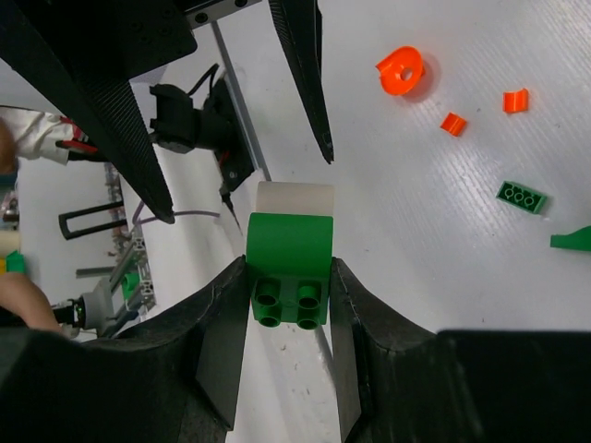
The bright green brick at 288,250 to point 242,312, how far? Approx. 27 millimeters.
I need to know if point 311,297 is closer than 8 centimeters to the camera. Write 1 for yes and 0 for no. 0
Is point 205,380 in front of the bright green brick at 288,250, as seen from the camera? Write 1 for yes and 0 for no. 1
